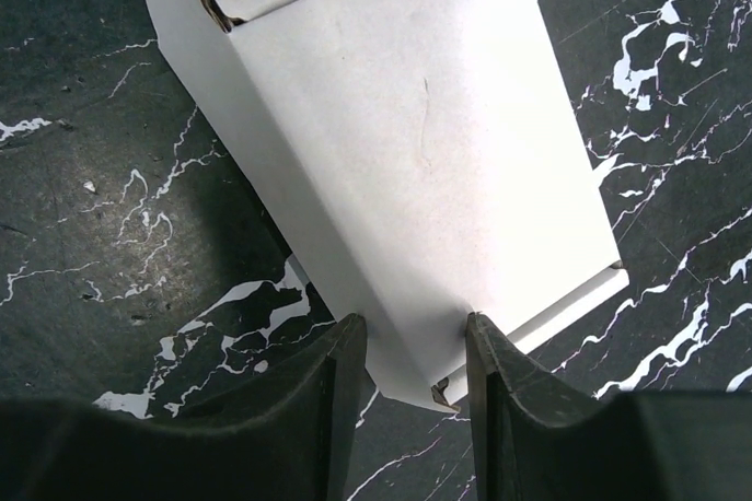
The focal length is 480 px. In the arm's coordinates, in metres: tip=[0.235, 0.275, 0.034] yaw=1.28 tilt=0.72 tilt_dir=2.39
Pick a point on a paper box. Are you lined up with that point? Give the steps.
Paper box: pixel (412, 164)
Going straight down, the gripper lands at: (413, 323)
Error right in the picture: about -0.002 m
Error up in the picture: about 0.049 m
Picture right, in the arm's axes = (cos(yaw), sin(yaw)) = (cos(1.28), sin(1.28)) = (0.287, 0.958)
Picture up, in the arm's axes = (-sin(yaw), cos(yaw)) = (-0.958, 0.287)
Move = error right * picture right + error up * picture up = -0.002 * (0.287, 0.958) + 0.049 * (-0.958, 0.287) = (-0.048, 0.012) m
Goal = tip + move = (0.235, 0.275) + (-0.048, 0.012) = (0.187, 0.287) m
Distance to move = sqrt((-0.048)^2 + 0.012^2) = 0.049 m
Lined up (within 0.02 m)? 0.049 >= 0.02, so no
